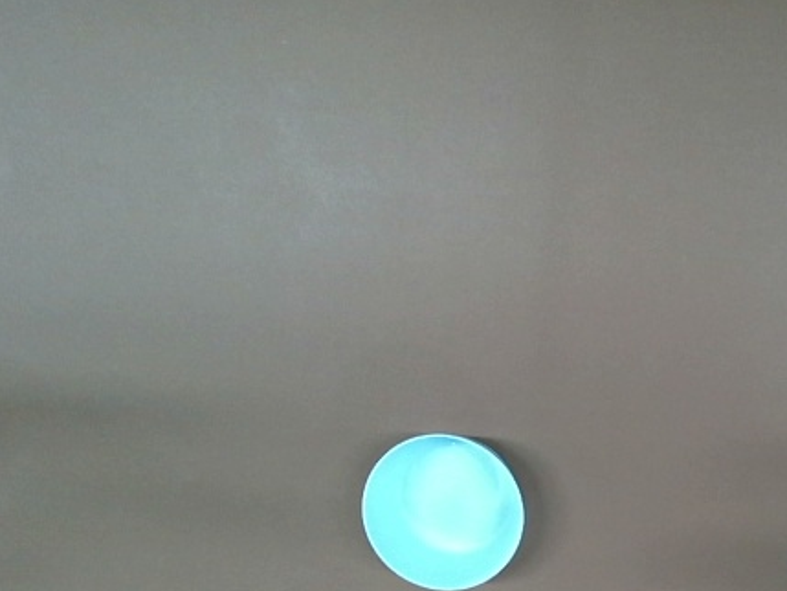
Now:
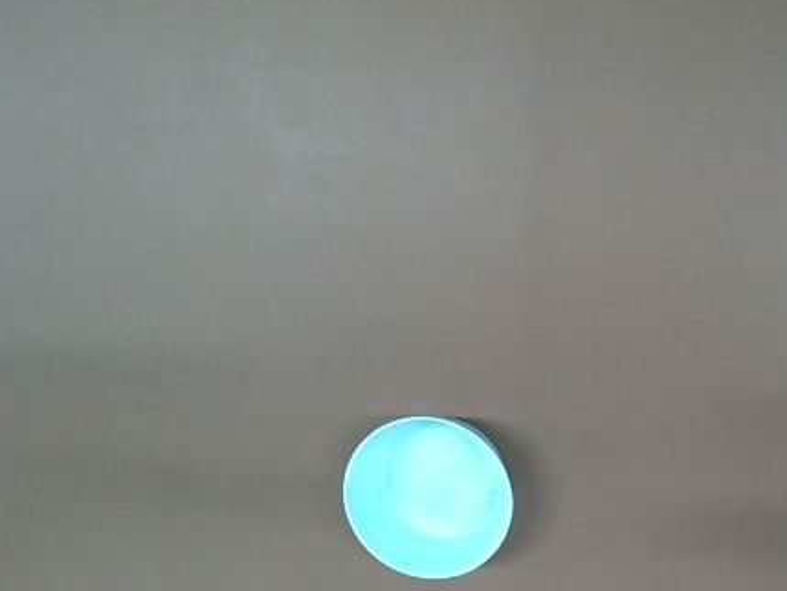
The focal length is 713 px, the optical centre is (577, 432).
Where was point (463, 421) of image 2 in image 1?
[478, 439]
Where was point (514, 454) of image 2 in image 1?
[526, 473]
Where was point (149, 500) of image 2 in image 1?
[174, 512]
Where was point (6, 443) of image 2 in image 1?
[41, 456]
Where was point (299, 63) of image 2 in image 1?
[334, 105]
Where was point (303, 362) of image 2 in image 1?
[327, 382]
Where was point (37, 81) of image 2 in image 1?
[92, 120]
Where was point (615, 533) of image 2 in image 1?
[620, 548]
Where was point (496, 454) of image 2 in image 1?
[509, 472]
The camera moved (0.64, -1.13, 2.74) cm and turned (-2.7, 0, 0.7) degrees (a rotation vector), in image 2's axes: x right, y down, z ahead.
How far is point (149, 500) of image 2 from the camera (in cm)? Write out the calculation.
In image 1: (174, 512)
Lens distortion: small
Without the rotation = (174, 512) rotated by (2.7, 0, -0.7) degrees = (177, 483)
Parallax in x = 177 - 149 = 28 px
Pixels from centre = 177 - 577 = -400 px
Depth = (focal length × move right - pixels from centre × move ahead) / parallax = (713 × 0.64 - (-400) × 2.74) / 28 = (456.32 - (-1096)) / 28 = 1552.32 / 28 = 55.4 cm
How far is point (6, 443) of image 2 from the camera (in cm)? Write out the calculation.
In image 1: (41, 456)
Lens distortion: small
Without the rotation = (41, 456) rotated by (2.7, 0, -0.7) degrees = (41, 429)
Parallax in x = 41 - 6 = 35 px
Pixels from centre = 41 - 577 = -536 px
Depth = (focal length × move right - pixels from centre × move ahead) / parallax = (713 × 0.64 - (-536) × 2.74) / 35 = (456.32 - (-1468.64)) / 35 = 1924.96 / 35 = 55.0 cm
